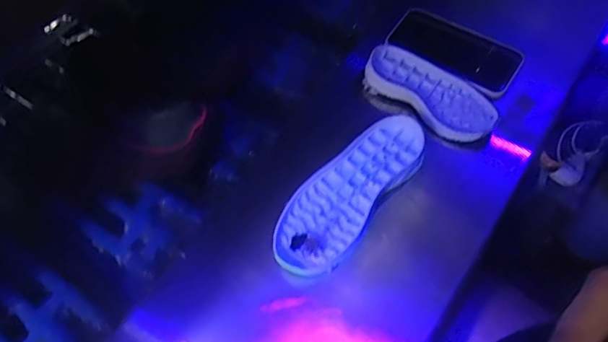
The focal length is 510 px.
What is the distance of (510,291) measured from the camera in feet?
1.981

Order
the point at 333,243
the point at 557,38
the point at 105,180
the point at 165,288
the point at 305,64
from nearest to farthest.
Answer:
the point at 333,243
the point at 165,288
the point at 105,180
the point at 305,64
the point at 557,38

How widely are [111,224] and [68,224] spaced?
0.183 feet

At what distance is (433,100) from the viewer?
0.574 metres

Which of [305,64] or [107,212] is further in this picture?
[305,64]

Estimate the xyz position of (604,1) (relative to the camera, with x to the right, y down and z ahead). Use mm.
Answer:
(636, -358, 1070)

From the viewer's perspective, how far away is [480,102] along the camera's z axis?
56.1 centimetres

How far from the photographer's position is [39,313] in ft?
1.750

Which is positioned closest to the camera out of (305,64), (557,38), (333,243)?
(333,243)

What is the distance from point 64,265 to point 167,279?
0.395 feet

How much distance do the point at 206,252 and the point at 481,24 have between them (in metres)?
1.089

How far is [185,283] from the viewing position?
552 mm

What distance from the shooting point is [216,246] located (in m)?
0.570

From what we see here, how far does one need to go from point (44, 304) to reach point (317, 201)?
311 mm

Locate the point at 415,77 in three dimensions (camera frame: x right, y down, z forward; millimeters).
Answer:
(129, -108, 585)

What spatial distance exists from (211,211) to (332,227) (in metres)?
0.156

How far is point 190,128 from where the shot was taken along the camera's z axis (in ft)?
1.821

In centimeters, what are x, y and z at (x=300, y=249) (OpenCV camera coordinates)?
(-0.4, 7.5, 48.5)

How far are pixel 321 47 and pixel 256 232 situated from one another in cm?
28.0

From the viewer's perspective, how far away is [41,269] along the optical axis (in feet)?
1.843

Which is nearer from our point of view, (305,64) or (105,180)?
(105,180)

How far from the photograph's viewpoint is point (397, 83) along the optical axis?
576 mm

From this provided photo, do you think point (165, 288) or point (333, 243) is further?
point (165, 288)
